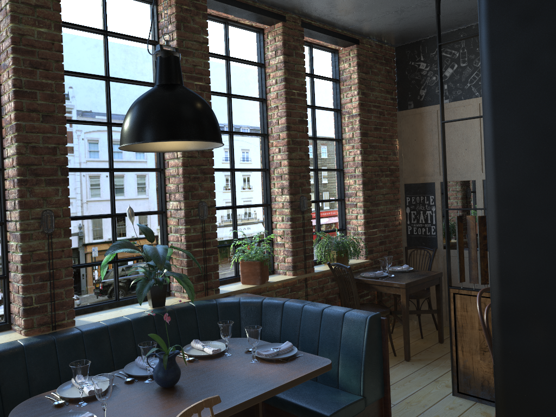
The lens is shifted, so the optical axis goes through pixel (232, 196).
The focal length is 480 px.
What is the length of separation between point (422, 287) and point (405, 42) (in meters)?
2.92

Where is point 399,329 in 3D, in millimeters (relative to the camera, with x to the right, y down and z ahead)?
(1885, 1508, 5399)

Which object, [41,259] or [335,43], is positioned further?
[335,43]

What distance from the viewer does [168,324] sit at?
3.31 meters

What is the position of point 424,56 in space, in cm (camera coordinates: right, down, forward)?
(222, -162, 555)

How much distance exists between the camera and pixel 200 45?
12.5ft

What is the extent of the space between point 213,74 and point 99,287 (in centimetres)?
208

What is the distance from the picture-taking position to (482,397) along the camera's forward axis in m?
3.49

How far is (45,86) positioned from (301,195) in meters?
2.52

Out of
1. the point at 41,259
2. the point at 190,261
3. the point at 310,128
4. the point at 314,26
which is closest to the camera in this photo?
the point at 41,259

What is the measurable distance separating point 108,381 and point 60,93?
6.12ft

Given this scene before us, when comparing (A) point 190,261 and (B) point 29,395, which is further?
(A) point 190,261

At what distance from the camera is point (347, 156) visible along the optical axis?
214 inches

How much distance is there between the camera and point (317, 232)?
506cm

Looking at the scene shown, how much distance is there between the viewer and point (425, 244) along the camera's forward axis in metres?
5.60

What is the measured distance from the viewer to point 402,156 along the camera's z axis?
5.78m

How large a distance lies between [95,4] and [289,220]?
2.46 meters

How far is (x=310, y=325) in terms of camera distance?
3.23m

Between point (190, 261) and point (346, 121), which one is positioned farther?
point (346, 121)

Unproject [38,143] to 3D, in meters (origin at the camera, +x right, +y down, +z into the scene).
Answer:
(-1.19, -0.33, 2.94)

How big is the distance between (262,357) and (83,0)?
9.04ft

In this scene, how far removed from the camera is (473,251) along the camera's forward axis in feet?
11.5

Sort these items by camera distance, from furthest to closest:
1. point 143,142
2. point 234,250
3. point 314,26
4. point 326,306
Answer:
1. point 314,26
2. point 234,250
3. point 326,306
4. point 143,142
